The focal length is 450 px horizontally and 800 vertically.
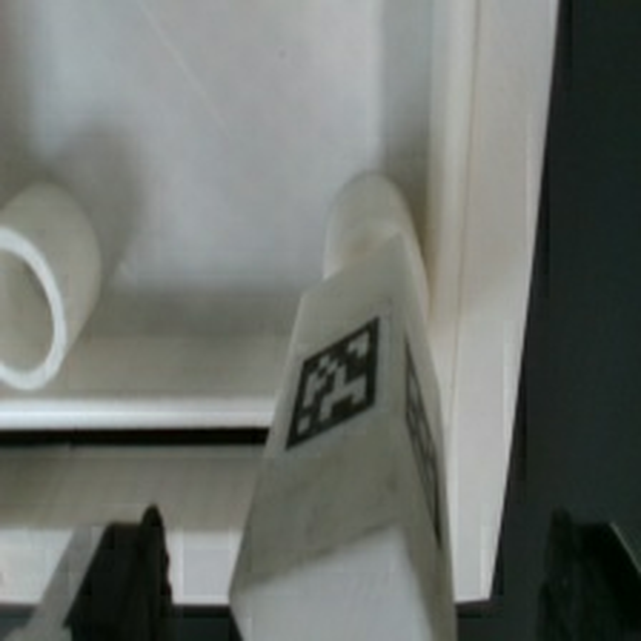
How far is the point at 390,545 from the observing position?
0.07 m

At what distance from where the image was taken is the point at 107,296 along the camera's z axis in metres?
0.17

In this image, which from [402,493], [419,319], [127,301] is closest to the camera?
[402,493]

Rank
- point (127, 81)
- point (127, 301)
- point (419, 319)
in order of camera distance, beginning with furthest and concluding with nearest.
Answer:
point (127, 301), point (127, 81), point (419, 319)

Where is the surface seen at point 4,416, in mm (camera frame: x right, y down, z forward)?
(-117, 21, 164)

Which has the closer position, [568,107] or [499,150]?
[499,150]

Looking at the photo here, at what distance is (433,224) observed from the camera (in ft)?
0.48

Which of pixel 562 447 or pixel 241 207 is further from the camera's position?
pixel 562 447

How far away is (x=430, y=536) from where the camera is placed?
0.282ft

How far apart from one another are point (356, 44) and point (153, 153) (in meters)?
0.07

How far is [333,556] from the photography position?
72mm

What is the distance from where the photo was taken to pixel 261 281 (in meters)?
0.17

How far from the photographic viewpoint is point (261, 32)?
0.15m

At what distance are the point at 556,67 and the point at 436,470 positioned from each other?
0.310 feet

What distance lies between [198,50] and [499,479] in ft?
0.43

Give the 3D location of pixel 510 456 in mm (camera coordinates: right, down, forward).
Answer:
(78, 33, 189)

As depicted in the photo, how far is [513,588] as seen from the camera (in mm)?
208

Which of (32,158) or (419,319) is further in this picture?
(32,158)

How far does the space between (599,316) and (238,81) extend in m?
0.14

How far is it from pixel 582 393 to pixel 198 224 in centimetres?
15.4

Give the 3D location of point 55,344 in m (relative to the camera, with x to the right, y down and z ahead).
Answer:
(-0.087, 0.005, 0.146)

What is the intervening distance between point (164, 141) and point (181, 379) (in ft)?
0.16

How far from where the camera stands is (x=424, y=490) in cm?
9.0
